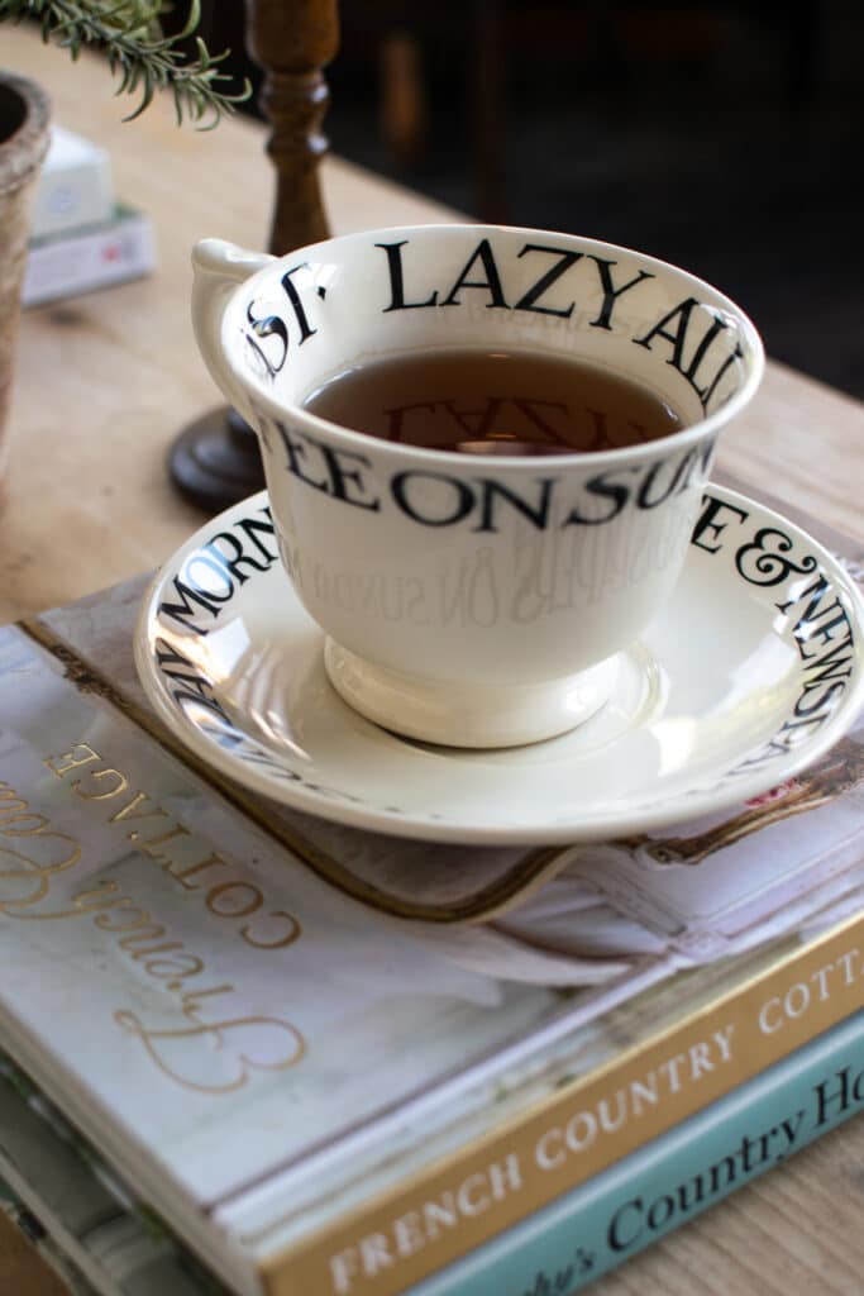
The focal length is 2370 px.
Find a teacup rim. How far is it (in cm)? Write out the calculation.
Location: (509, 462)
Edge pixels: (229, 353), (762, 372)
Span in the image = √((762 − 229)² + (372 − 353)²) = 533 px
Actual span ≈ 10.0 cm
Depth = focal length × actual span / span in the image = 2370 × 10.0 / 533 = 44.5 cm
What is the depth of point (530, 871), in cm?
47.0
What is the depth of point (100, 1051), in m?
0.43
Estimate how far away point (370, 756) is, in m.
0.48
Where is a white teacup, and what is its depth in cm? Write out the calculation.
Location: (473, 529)
Edge pixels: (368, 233), (586, 715)
Span in the image = √((586 − 368)² + (715 − 233)²) = 529 px
Actual span ≈ 10.5 cm
Depth = focal length × actual span / span in the image = 2370 × 10.5 / 529 = 47.0 cm
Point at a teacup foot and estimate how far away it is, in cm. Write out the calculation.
Location: (467, 703)
Edge pixels: (334, 687), (596, 710)
Span in the image = √((596 − 334)² + (710 − 687)²) = 263 px
Actual span ≈ 5.4 cm
Depth = focal length × actual span / span in the image = 2370 × 5.4 / 263 = 48.7 cm
